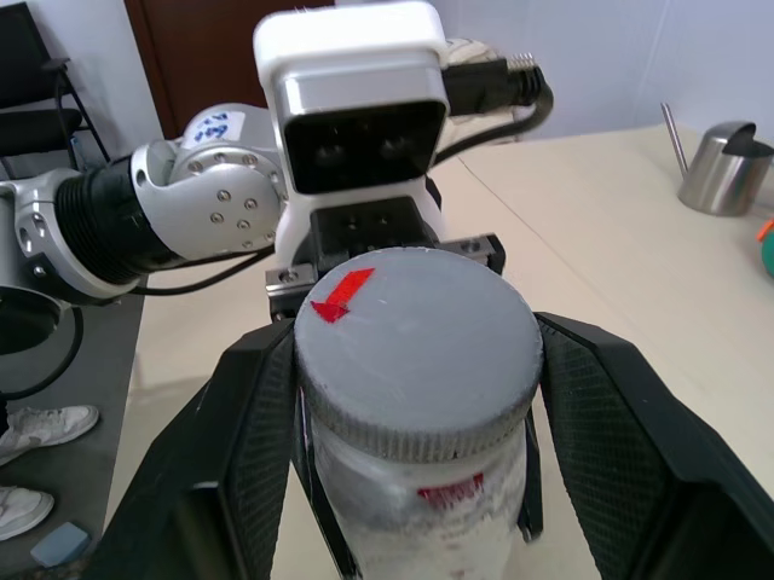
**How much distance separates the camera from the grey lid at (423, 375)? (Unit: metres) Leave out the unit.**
0.086

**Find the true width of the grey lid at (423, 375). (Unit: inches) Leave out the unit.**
1.8

